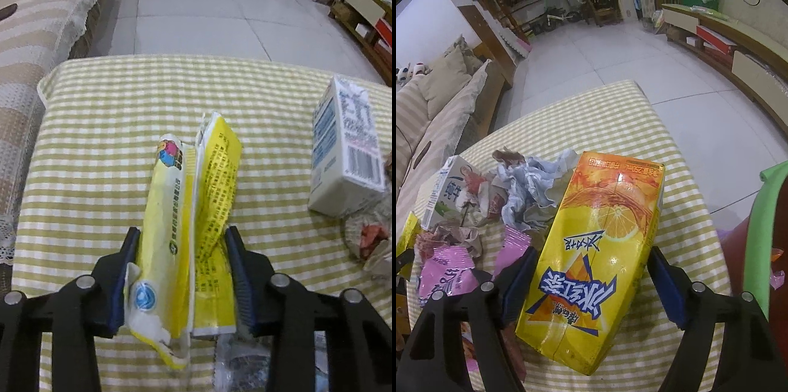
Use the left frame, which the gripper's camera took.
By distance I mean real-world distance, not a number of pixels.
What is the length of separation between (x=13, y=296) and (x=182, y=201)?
0.080 metres

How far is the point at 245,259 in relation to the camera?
0.299ft

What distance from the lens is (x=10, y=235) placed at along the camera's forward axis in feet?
0.743

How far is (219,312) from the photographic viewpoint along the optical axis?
0.096 metres

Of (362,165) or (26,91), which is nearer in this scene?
(362,165)

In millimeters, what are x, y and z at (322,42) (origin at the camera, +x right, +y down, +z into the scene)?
(747, -854, 1114)

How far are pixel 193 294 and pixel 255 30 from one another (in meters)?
1.340

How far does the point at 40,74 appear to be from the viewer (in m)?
0.307

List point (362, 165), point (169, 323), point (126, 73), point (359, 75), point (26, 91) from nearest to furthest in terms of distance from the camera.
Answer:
point (169, 323) → point (362, 165) → point (126, 73) → point (26, 91) → point (359, 75)

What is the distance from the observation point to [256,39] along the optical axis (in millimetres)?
1020

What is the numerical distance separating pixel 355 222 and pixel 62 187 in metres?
0.210

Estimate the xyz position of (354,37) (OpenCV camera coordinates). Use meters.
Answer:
(1.138, -1.060, 1.238)

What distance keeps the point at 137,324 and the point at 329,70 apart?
4.302ft

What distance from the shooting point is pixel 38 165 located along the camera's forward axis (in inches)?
6.52

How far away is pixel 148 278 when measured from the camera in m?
0.089

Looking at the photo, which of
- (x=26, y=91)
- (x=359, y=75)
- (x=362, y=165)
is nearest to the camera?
(x=362, y=165)

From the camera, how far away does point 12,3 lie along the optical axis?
0.403m

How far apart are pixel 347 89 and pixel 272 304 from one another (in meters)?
0.188

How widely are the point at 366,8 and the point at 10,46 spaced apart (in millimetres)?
1779

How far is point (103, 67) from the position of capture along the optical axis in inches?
8.49

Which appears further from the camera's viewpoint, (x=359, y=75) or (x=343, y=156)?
(x=359, y=75)

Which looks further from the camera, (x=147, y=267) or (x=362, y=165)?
(x=362, y=165)

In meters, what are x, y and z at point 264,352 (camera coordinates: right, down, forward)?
(0.039, 0.090, 0.119)
